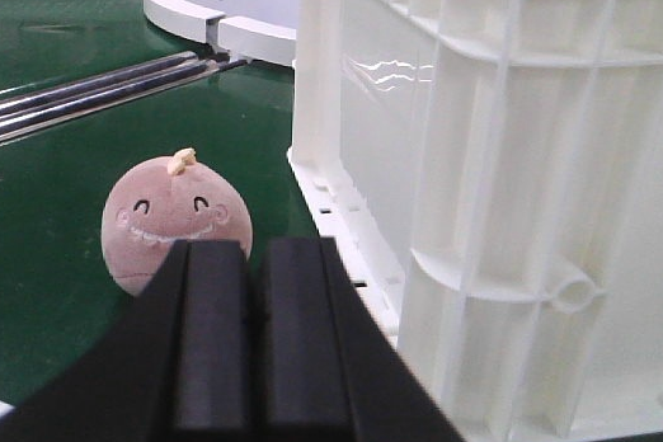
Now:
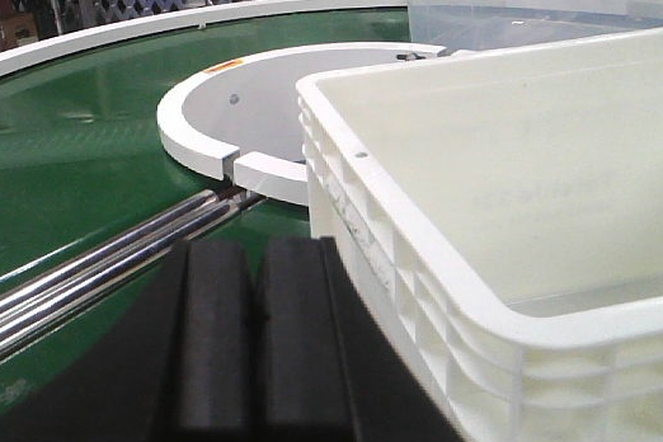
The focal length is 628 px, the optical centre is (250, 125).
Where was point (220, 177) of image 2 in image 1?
[203, 40]
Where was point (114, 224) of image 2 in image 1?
[90, 67]
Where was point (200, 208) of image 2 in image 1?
[180, 66]
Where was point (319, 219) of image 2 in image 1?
[306, 10]
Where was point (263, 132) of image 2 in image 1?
hidden
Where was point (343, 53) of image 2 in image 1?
out of view
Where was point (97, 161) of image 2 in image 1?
[76, 23]
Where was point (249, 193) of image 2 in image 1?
[231, 55]
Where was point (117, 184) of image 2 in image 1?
[95, 40]
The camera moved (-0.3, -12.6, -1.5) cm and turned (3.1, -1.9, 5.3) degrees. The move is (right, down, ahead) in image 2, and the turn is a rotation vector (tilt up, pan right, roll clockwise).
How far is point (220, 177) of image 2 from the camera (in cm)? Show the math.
Same point in image 1: (203, 40)
Lens distortion: small
With the camera's turn undone = (203, 40) rotated by (-3.1, 1.9, -5.3) degrees = (218, 78)
Disparity in y = 78 − 177 = -99 px
Pixels from centre = 78 − 125 = -47 px
Depth = (focal length × move down − pixels from centre × move ahead) ÷ disparity = (628 × (-12.6) − (-47) × (-1.5)) ÷ (-99) = (-7912.8 − 70.5) ÷ (-99) = -7983.3 ÷ (-99) = 80.6 cm
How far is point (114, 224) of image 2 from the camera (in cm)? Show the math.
Same point in image 1: (90, 67)
Lens distortion: small
With the camera's turn undone = (90, 67) rotated by (-3.1, 1.9, -5.3) degrees = (109, 115)
Disparity in y = 115 − 224 = -109 px
Pixels from centre = 115 − 125 = -10 px
Depth = (focal length × move down − pixels from centre × move ahead) ÷ disparity = (628 × (-12.6) − (-10) × (-1.5)) ÷ (-109) = (-7912.8 − 15) ÷ (-109) = -7927.8 ÷ (-109) = 72.7 cm
